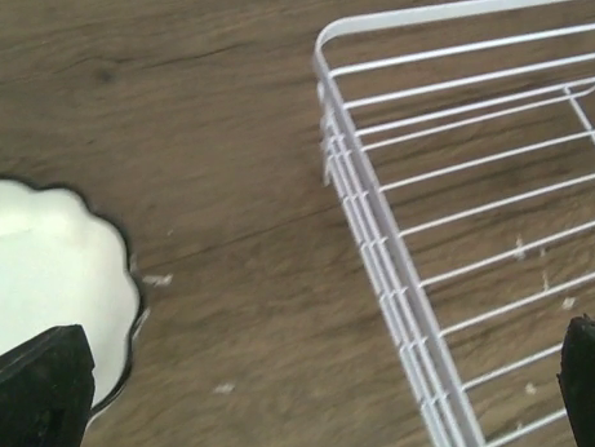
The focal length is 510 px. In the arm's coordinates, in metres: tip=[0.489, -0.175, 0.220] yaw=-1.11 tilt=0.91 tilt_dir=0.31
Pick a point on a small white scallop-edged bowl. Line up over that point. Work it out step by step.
Small white scallop-edged bowl: pixel (9, 259)
Where the gripper would land: (258, 397)
Offset right in the picture ~ -0.137 m
Offset up in the picture ~ 0.066 m
Picture right, in the arm's axes = (cos(yaw), sin(yaw)) = (cos(-1.11), sin(-1.11)) = (0.445, -0.896)
Picture up, in the arm's axes = (-sin(yaw), cos(yaw)) = (0.896, 0.445)
Move = offset right * picture right + offset up * picture up = -0.137 * (0.445, -0.896) + 0.066 * (0.896, 0.445) = (-0.002, 0.152) m
Target = tip + move = (0.489, -0.175) + (-0.002, 0.152) = (0.487, -0.023) m
Length of the move = sqrt((-0.002)**2 + 0.152**2) = 0.152 m
Lined up already (within 0.02 m)? 0.152 >= 0.02, so no
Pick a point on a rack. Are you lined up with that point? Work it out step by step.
Rack: pixel (525, 146)
Where the gripper would land: (258, 397)
Offset right in the picture ~ 0.190 m
Offset up in the picture ~ 0.169 m
Picture right, in the arm's axes = (cos(yaw), sin(yaw)) = (cos(-1.11), sin(-1.11)) = (0.445, -0.896)
Picture up, in the arm's axes = (-sin(yaw), cos(yaw)) = (0.896, 0.445)
Move = offset right * picture right + offset up * picture up = 0.190 * (0.445, -0.896) + 0.169 * (0.896, 0.445) = (0.236, -0.095) m
Target = tip + move = (0.489, -0.175) + (0.236, -0.095) = (0.725, -0.270) m
Length of the move = sqrt(0.236**2 + (-0.095)**2) = 0.254 m
Lined up (within 0.02 m)? 0.254 >= 0.02, so no
